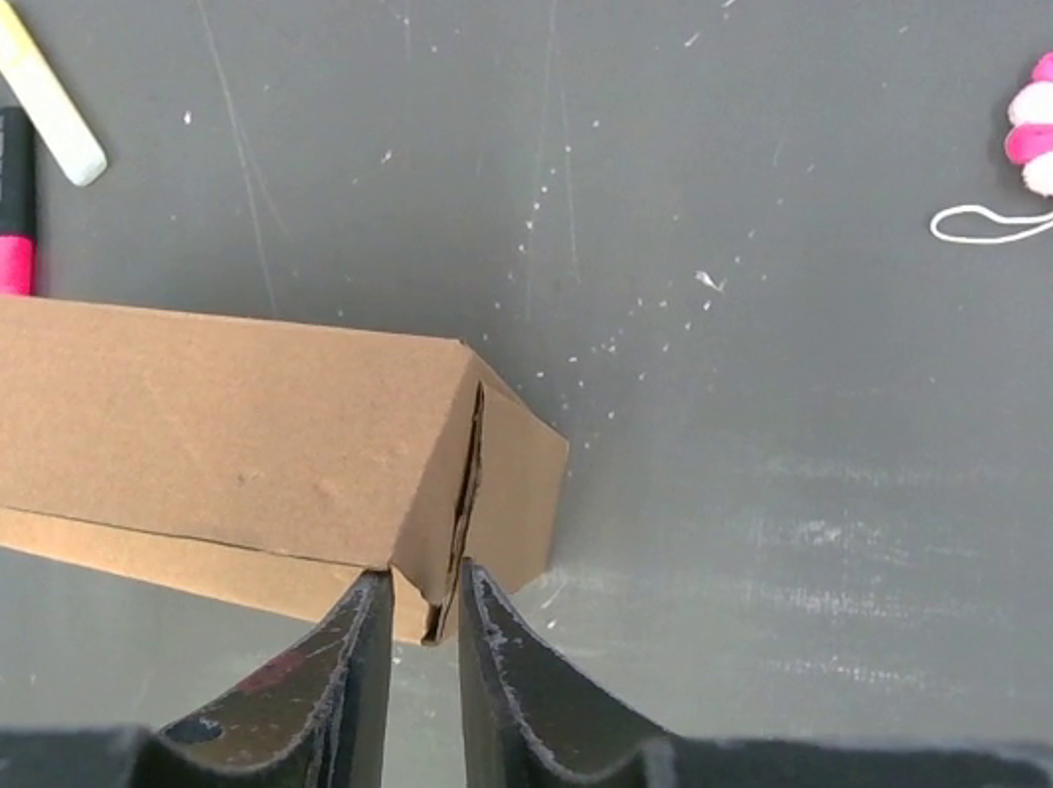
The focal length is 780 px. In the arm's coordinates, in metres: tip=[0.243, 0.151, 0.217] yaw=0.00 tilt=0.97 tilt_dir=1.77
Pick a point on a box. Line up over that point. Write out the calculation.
Box: pixel (151, 399)
Going straight down, the gripper lands at: (448, 574)
Error right in the image ~ -0.070 m
Error up in the image ~ 0.039 m
Image right, in the arm's axes = (cos(yaw), sin(yaw)) = (cos(0.00), sin(0.00)) = (1.000, 0.000)
Image up, in the arm's axes = (-sin(yaw), cos(yaw)) = (0.000, 1.000)
Move = error right * image right + error up * image up = -0.070 * (1.000, 0.000) + 0.039 * (0.000, 1.000) = (-0.070, 0.039) m
Goal = tip + move = (0.243, 0.151) + (-0.070, 0.039) = (0.173, 0.190) m
Distance to move = sqrt((-0.070)**2 + 0.039**2) = 0.080 m
Lined up before moving (within 0.02 m)? 0.080 >= 0.02, so no
